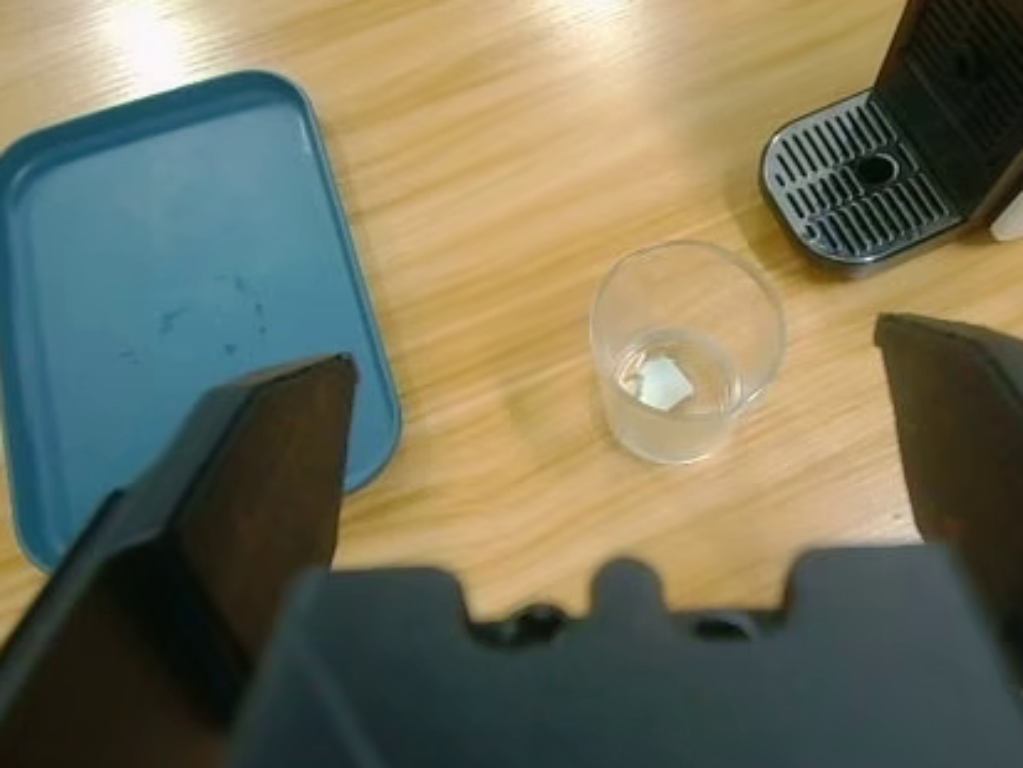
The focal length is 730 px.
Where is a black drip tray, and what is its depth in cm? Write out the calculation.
Position in the image: (845, 184)
Opposite edges: (799, 119), (898, 255)
Size in pixels = √((898 − 799)² + (255 − 119)²) = 168 px
Actual size ≈ 8.3 cm
Distance from the camera = focal length × actual size ÷ size in pixels = 730 × 8.3 ÷ 168 = 36.1 cm
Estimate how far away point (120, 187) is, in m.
0.378
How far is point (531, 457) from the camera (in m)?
0.336
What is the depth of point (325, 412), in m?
0.110
